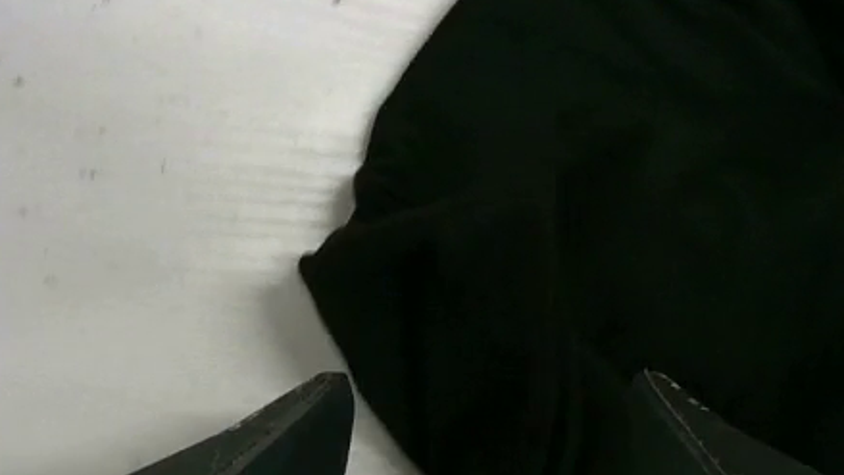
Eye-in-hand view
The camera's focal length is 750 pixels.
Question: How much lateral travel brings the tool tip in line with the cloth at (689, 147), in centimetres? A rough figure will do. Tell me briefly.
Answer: Best guess: 6 centimetres to the right.

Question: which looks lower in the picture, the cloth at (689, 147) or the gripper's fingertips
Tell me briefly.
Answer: The gripper's fingertips are lower in the picture.

